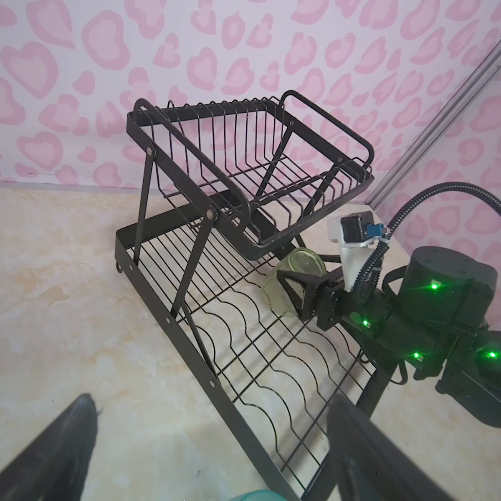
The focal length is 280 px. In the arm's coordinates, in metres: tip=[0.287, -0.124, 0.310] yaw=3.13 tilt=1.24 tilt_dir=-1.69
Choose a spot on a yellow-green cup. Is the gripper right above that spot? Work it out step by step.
Yellow-green cup: pixel (299, 263)
Where the gripper would land: (130, 492)
Offset right in the image ≈ 0.205 m
Offset up in the image ≈ 0.263 m
Image right, in the arm's axes = (cos(yaw), sin(yaw)) = (cos(3.13), sin(3.13)) = (-1.000, 0.012)
Image up, in the arm's axes = (-sin(yaw), cos(yaw)) = (-0.012, -1.000)
Move = offset right · image right + offset up · image up = 0.205 · (-1.000, 0.012) + 0.263 · (-0.012, -1.000) = (-0.208, -0.261) m
Goal = tip + move = (0.287, -0.124) + (-0.208, -0.261) = (0.079, -0.385) m
Distance to move = √((-0.208)² + (-0.261)²) = 0.334 m
Lined up (within 0.02 m)? 0.334 ≥ 0.02, so no
